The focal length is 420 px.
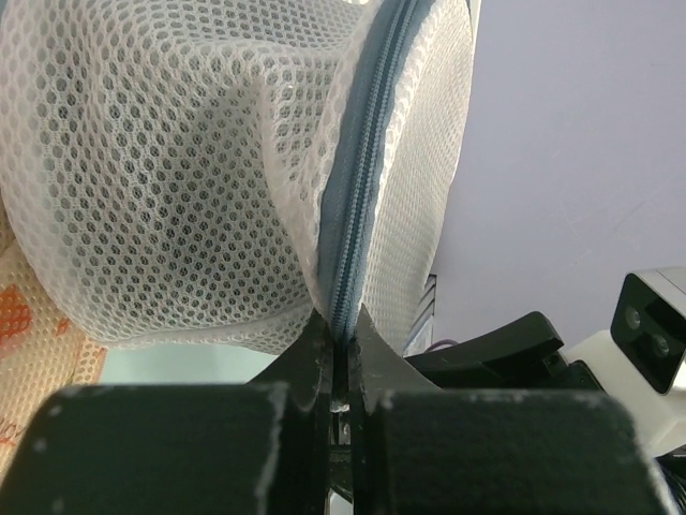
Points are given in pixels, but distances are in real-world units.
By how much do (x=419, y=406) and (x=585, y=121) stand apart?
70.7 centimetres

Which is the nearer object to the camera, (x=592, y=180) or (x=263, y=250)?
(x=263, y=250)

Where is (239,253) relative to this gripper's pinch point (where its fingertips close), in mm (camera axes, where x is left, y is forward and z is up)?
(33, -14, 20)

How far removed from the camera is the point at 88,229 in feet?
0.409

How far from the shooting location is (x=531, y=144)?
64.9 cm

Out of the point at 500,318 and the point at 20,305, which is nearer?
the point at 20,305

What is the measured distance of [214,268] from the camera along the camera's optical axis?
136 mm

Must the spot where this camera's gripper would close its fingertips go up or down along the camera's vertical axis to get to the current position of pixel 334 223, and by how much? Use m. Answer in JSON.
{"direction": "up", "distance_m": 0.027}

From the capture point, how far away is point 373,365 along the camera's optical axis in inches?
3.50

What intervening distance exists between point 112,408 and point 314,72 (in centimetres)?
9.9

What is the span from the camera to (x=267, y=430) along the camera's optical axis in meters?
0.033

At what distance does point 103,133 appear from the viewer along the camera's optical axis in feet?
0.377

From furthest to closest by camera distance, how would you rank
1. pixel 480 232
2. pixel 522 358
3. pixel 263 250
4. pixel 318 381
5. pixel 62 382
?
pixel 480 232
pixel 522 358
pixel 62 382
pixel 263 250
pixel 318 381

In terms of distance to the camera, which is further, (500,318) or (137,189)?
(500,318)

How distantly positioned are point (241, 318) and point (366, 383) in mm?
76

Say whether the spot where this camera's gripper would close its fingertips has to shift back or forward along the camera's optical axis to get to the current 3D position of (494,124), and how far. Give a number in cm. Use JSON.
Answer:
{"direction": "forward", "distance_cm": 51.3}

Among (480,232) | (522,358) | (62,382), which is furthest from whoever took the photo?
(480,232)

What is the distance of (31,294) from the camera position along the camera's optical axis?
13.2 centimetres

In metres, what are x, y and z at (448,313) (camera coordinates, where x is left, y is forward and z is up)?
(-0.192, 0.790, -0.100)

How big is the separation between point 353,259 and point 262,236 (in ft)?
0.131

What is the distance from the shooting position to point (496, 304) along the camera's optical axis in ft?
2.446

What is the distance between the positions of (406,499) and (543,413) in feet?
0.042

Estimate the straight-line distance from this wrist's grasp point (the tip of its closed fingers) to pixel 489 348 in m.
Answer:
0.101

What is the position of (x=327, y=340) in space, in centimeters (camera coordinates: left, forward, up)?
(0.5, 10.6, -2.0)

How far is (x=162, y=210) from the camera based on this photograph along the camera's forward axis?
12.6cm

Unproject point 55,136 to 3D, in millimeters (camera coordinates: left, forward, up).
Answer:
(82, 117, 35)
